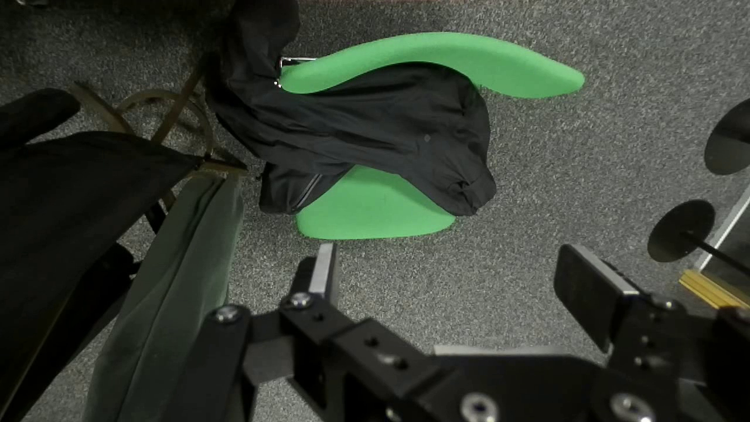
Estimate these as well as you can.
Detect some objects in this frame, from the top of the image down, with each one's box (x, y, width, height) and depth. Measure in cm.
black jacket: [207, 0, 289, 215], 87.0 cm
green chair: [279, 32, 305, 208], 98.6 cm
black round base: [704, 100, 46, 75], 176.9 cm
black round base: [647, 200, 68, 63], 197.3 cm

